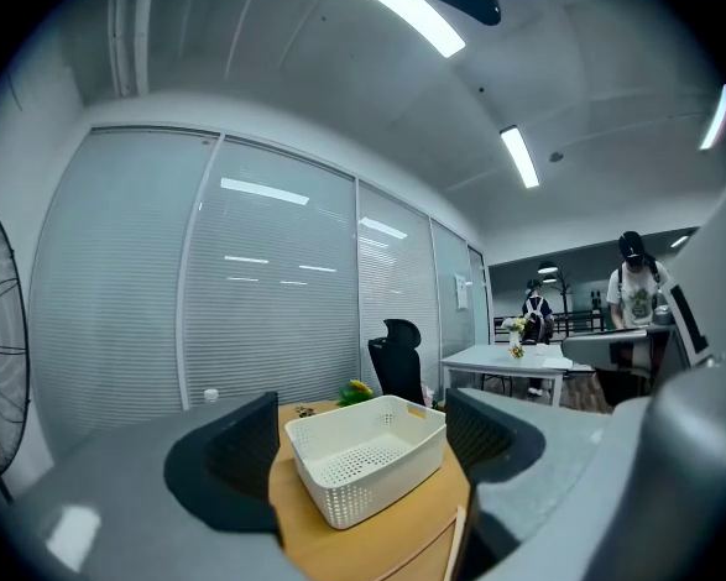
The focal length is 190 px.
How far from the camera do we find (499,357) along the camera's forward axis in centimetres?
131.5

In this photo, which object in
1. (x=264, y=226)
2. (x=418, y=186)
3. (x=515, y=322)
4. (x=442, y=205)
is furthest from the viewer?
(x=442, y=205)

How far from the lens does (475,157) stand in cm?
220.2

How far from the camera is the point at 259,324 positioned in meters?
0.907

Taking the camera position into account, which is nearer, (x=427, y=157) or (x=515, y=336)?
(x=515, y=336)

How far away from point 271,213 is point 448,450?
4.550 feet

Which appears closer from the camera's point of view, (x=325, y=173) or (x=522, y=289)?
(x=325, y=173)

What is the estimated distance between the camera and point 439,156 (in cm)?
227.0

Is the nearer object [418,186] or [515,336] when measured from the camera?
[515,336]

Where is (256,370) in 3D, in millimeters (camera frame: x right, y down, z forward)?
(-563, 417, 854)

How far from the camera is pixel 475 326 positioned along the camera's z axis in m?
2.599

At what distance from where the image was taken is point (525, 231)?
2685 mm

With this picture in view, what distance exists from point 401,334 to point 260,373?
816 mm

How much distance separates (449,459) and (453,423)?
1.716 feet

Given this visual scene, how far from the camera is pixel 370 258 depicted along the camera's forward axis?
1447 mm

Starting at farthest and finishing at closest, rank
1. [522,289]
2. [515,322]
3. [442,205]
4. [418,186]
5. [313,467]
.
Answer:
[522,289] > [442,205] > [418,186] > [515,322] > [313,467]

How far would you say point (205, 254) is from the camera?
79.1cm

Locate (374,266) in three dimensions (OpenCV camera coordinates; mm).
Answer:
(87, -190, 1455)

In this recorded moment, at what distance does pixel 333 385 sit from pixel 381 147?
7.696ft

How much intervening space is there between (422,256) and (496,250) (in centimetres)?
232.5

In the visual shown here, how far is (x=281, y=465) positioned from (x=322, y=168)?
1.715 metres

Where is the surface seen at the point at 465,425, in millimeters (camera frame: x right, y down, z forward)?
(45, 58, 63)

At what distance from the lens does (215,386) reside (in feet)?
2.343
